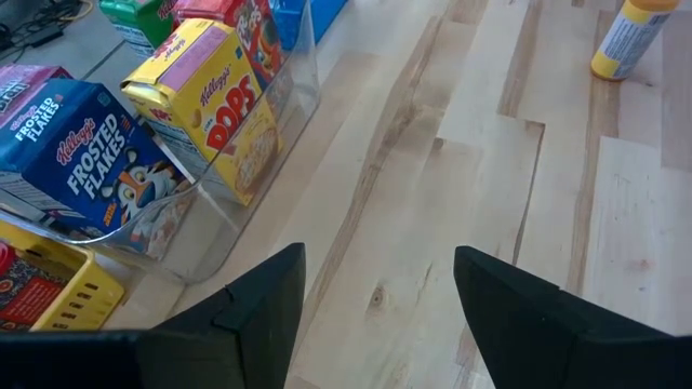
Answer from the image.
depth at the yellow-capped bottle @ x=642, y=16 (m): 0.28
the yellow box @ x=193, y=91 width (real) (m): 0.08
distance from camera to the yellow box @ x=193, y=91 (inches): 8
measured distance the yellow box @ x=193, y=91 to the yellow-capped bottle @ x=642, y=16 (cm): 35
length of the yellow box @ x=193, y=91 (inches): 5
